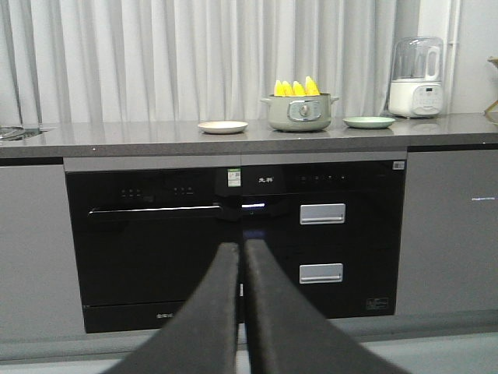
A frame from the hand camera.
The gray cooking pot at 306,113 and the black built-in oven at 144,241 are 745 millimeters apart.
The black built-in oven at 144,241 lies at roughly 1335 millimeters from the camera.
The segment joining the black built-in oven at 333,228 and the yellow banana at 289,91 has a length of 560 millimeters.
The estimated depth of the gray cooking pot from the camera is 1448 millimeters.
